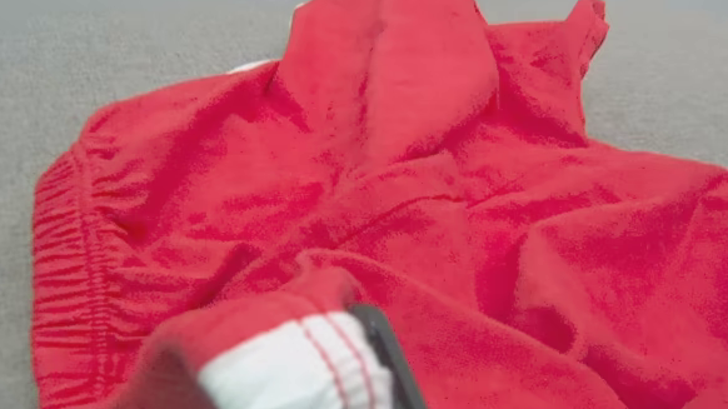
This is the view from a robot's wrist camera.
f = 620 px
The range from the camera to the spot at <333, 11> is 27.8 cm.
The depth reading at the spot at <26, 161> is 19.6 cm.
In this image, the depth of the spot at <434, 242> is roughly 16.7 cm.
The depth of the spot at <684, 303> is 19.5 cm.
